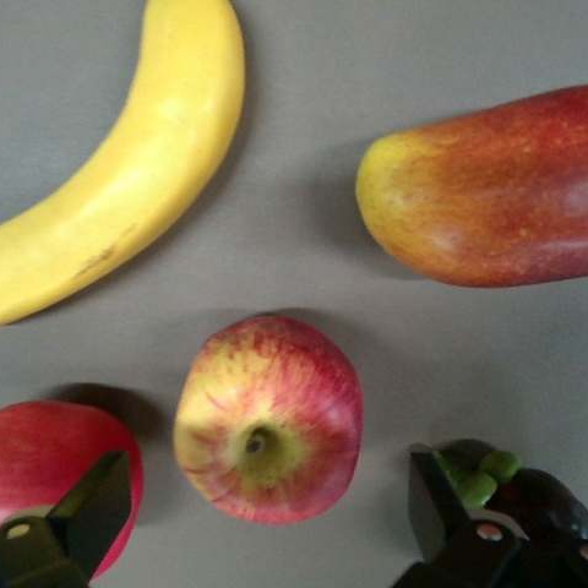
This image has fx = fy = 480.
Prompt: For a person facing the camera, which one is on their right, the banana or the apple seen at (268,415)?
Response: the banana

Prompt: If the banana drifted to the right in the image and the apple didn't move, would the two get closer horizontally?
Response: yes

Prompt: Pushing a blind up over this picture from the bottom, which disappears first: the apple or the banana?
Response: the apple

